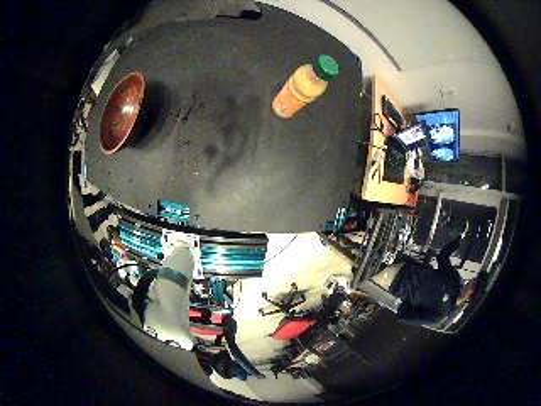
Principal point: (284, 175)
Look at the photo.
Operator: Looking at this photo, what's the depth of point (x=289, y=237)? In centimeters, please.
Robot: 127.4 centimeters.
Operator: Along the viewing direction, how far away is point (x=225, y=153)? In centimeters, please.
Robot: 29.0 centimeters.
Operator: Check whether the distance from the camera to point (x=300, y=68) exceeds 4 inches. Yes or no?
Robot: Yes.
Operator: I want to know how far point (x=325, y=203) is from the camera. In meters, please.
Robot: 0.416 meters.
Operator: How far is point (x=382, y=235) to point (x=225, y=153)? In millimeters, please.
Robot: 862 millimeters.
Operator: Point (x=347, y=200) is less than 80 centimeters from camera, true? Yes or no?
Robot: Yes.
